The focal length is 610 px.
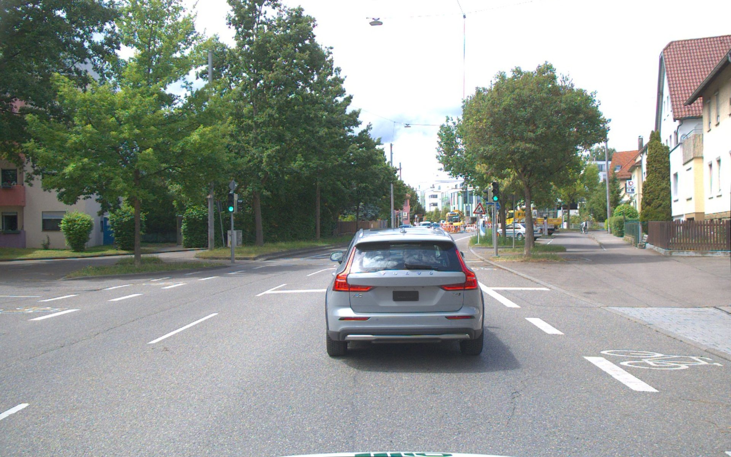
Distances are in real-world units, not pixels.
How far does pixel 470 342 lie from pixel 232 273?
1747cm

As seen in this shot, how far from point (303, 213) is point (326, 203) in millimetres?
2687

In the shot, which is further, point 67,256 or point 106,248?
point 106,248

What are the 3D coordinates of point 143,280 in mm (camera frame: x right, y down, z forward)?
(-7801, 1809, 21019)

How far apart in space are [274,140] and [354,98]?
14256mm

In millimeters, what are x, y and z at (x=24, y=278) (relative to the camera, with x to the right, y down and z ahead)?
(-12762, 1881, 22628)

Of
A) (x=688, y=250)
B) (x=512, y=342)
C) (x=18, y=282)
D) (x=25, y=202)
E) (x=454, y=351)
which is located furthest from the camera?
(x=25, y=202)

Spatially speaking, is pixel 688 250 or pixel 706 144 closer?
pixel 688 250

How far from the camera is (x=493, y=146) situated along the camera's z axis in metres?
23.1

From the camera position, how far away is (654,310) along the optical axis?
36.6 feet

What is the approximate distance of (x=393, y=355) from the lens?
22.7 ft

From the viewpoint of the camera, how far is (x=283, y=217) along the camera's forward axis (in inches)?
2078

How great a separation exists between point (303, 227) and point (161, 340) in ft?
155

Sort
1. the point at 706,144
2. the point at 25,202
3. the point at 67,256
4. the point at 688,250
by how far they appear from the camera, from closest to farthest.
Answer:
the point at 688,250 → the point at 706,144 → the point at 67,256 → the point at 25,202

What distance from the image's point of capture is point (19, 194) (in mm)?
38506

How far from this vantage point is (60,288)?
1861 centimetres

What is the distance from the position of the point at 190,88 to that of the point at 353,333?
20.9 m

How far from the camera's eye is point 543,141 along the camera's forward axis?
23834 millimetres

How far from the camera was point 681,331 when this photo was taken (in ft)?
29.9

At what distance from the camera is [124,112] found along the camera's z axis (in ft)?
77.2

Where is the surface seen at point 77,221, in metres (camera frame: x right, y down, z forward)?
(-17.83, -0.22, 37.35)

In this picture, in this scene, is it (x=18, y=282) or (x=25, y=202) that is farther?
(x=25, y=202)

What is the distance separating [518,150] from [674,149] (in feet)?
65.6
